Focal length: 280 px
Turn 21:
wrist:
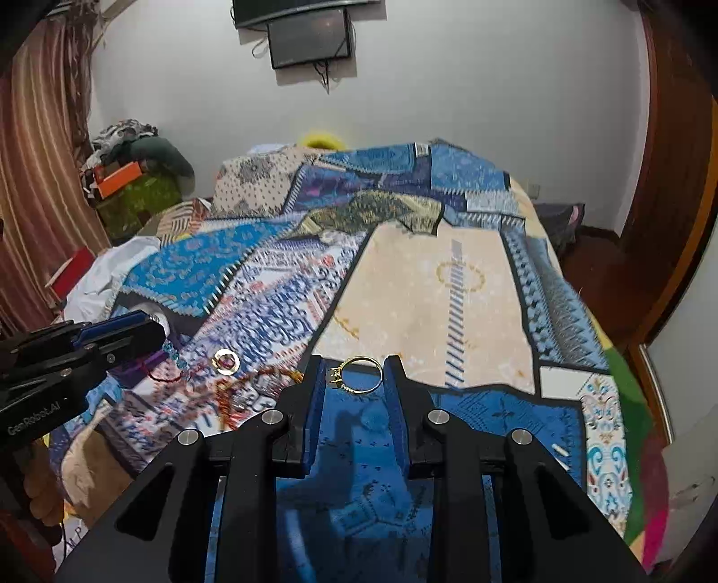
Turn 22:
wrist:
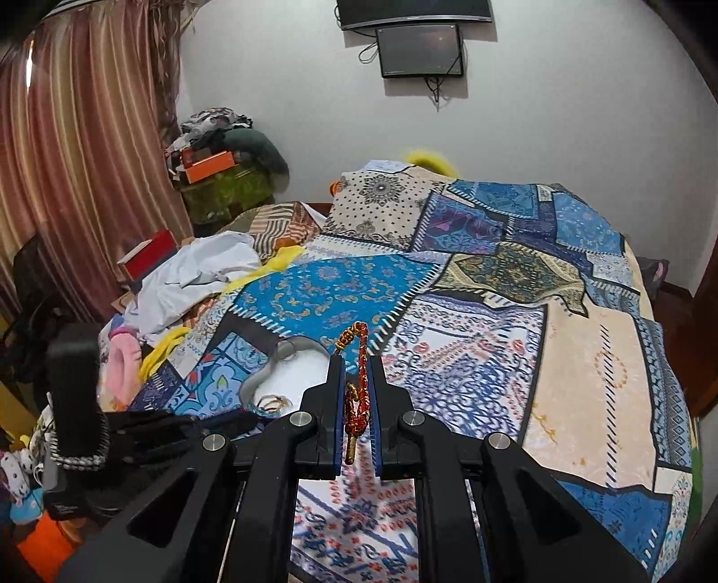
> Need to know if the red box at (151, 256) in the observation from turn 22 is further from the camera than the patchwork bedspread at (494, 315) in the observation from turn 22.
Yes.
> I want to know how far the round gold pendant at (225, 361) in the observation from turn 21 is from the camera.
0.191 m.
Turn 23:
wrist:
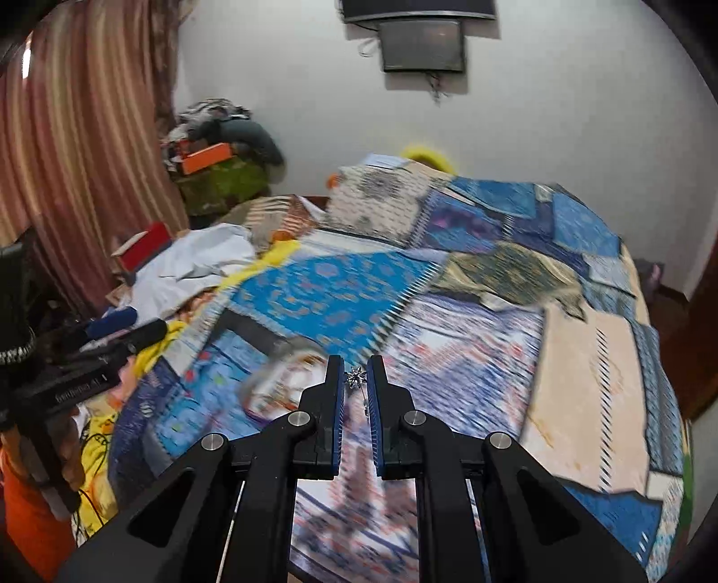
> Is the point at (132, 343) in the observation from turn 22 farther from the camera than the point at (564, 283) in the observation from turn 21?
Yes.
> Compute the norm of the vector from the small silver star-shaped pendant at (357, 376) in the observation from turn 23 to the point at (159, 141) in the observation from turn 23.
1.926 m.
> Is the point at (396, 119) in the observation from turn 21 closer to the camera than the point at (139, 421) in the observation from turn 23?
No.
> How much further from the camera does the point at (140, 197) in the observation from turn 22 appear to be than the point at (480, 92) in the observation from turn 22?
0.373 m.
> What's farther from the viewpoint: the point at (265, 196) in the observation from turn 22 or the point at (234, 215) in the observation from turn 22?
The point at (265, 196) in the observation from turn 22.
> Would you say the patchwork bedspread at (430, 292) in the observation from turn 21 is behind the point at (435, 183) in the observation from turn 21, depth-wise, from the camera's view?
No.
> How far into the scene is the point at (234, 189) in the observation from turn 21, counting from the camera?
0.608 m.
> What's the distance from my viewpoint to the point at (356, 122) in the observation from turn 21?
1.228 m.
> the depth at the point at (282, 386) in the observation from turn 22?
0.248 m.
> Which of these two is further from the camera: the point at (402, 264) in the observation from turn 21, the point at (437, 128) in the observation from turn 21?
The point at (437, 128) in the observation from turn 21.
